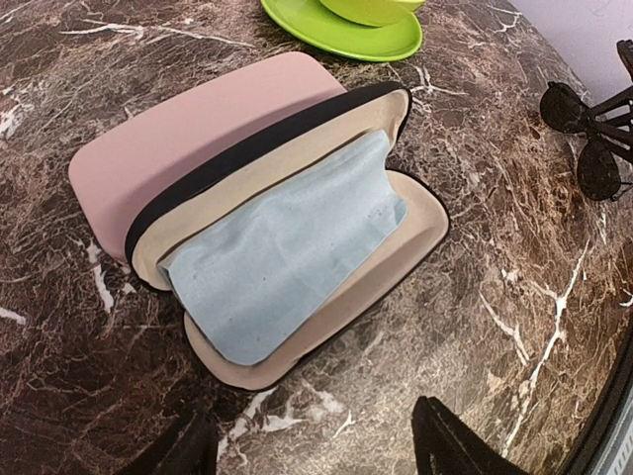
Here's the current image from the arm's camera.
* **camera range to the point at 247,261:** 16 cm
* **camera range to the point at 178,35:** 22 cm
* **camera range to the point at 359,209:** 19 cm
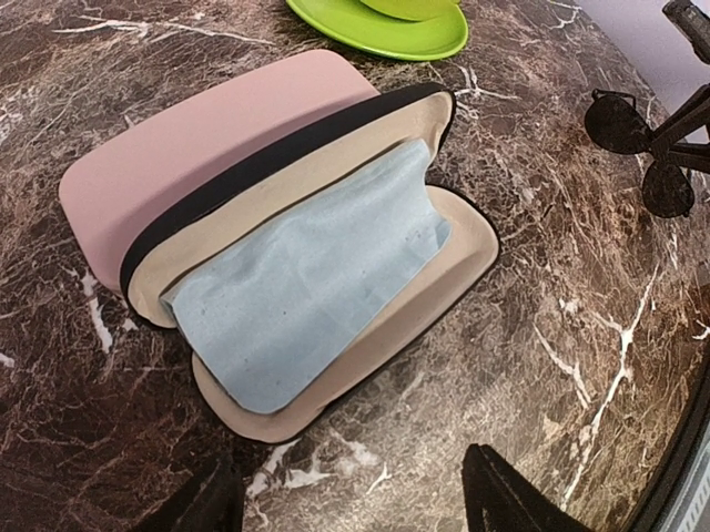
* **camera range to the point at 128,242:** 13 cm
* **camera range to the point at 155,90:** 19 cm
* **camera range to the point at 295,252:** 16 cm
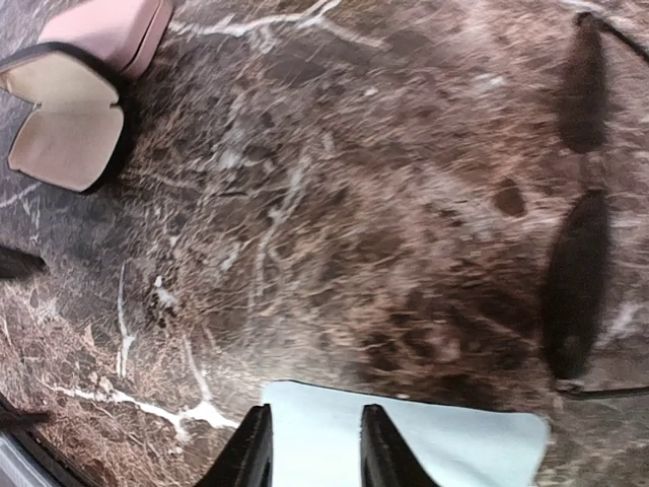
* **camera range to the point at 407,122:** 14 cm
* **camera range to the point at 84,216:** 20 cm
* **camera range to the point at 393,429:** 8 cm
